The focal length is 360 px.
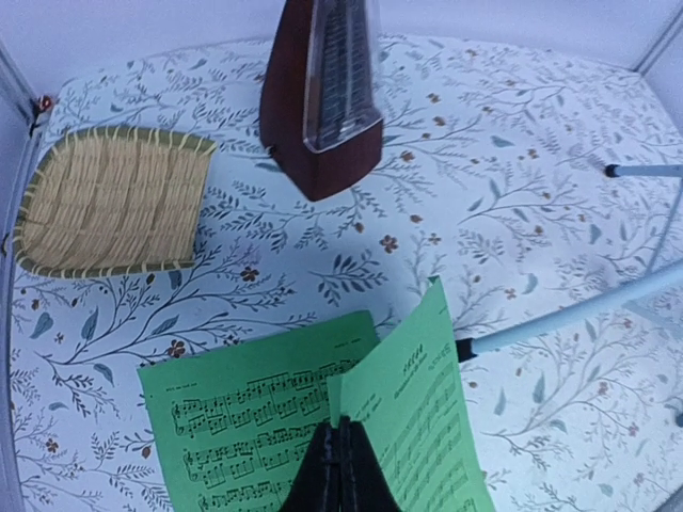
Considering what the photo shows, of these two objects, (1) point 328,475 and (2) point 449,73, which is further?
(2) point 449,73

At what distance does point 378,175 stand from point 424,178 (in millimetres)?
49

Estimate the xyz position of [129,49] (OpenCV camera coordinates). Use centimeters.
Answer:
(-28.5, -27.5, 38.8)

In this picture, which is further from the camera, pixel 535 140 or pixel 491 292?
pixel 535 140

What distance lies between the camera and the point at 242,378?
27.4cm

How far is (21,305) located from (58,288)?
0.173 ft

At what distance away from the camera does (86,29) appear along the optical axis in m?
0.332

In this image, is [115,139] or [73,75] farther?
[73,75]

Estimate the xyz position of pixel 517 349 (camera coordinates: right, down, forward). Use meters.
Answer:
(0.166, 0.091, 0.303)

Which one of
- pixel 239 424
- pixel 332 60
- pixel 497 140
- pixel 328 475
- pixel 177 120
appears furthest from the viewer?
pixel 497 140

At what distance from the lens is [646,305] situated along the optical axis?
335 millimetres

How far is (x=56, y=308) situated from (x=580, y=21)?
2.846 ft

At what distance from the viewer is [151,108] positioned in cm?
37.2

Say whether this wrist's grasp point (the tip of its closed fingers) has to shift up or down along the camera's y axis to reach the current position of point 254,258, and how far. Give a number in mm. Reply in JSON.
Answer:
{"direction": "up", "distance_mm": 45}

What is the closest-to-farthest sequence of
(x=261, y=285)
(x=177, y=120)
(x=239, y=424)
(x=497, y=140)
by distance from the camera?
(x=239, y=424)
(x=261, y=285)
(x=177, y=120)
(x=497, y=140)

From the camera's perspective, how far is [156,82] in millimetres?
389

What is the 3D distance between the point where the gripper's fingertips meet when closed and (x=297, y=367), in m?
0.196

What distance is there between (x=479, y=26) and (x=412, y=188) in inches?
13.66

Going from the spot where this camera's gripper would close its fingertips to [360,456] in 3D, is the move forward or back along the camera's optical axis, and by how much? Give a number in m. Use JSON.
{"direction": "back", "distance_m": 0.020}

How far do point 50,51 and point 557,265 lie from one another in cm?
68.6

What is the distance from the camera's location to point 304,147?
290mm

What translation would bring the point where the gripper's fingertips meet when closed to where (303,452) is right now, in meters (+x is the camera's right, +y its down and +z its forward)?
(-0.028, 0.107, 0.162)

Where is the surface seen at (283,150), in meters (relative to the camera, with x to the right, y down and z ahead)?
(-0.050, -0.092, 0.322)

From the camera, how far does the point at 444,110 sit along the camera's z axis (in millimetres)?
407

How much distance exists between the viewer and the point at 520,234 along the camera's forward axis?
1.151 feet

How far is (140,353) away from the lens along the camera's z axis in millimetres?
271

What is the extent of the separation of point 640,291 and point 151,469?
392 millimetres
